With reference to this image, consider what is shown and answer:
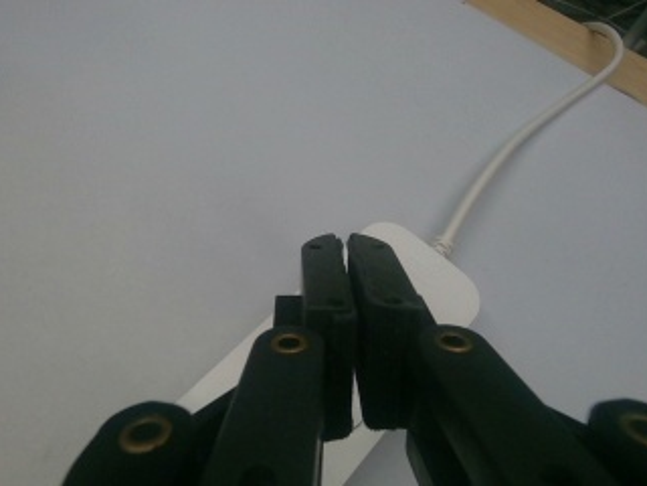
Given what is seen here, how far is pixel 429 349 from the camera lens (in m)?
0.069

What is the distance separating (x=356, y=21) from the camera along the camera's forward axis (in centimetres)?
36.6

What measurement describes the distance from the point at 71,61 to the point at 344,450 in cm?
31.4

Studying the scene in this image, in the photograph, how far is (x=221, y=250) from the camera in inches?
9.51

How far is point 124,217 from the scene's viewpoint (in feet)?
0.801

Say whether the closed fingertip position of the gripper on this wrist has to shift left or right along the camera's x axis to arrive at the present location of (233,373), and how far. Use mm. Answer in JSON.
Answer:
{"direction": "left", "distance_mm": 38}

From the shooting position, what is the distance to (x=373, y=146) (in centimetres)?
29.5

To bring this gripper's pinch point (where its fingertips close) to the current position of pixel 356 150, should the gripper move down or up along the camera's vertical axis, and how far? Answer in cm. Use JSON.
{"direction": "up", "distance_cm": 6.7}

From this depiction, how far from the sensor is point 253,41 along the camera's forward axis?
338 mm

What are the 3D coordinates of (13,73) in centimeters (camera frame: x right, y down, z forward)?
(-21.7, -11.8, 29.1)

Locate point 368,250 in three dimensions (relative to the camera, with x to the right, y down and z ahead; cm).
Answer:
(1.0, 0.2, 9.7)

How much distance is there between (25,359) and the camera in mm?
198

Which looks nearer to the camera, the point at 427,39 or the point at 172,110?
the point at 172,110

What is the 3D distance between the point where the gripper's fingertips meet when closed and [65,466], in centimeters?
15.7

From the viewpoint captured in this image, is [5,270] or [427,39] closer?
[5,270]

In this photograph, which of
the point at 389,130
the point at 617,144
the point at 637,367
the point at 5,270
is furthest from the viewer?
the point at 617,144

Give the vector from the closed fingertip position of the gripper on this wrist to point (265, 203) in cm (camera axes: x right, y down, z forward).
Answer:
(-3.6, -3.0, 14.9)

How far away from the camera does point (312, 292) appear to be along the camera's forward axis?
0.081m

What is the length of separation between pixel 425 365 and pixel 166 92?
29.1cm

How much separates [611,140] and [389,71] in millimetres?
167

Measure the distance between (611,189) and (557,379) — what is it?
14.7cm

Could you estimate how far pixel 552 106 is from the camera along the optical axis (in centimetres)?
33.3

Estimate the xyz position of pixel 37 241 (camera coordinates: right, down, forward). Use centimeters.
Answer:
(-15.7, -0.1, 22.9)

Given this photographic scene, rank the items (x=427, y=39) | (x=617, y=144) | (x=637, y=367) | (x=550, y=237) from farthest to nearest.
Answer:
(x=427, y=39) > (x=617, y=144) > (x=550, y=237) > (x=637, y=367)

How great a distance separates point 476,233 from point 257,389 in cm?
23.3

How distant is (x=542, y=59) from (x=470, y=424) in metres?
0.390

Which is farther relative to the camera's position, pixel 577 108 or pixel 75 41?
pixel 577 108
